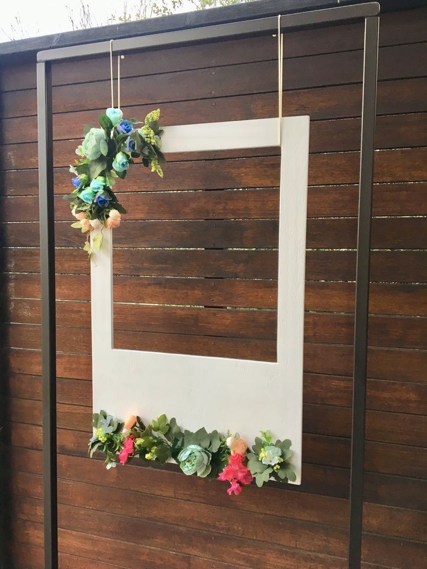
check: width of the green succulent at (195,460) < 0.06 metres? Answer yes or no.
no

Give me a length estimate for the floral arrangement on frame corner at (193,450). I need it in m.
0.60 metres

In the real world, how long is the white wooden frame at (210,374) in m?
0.93 metres

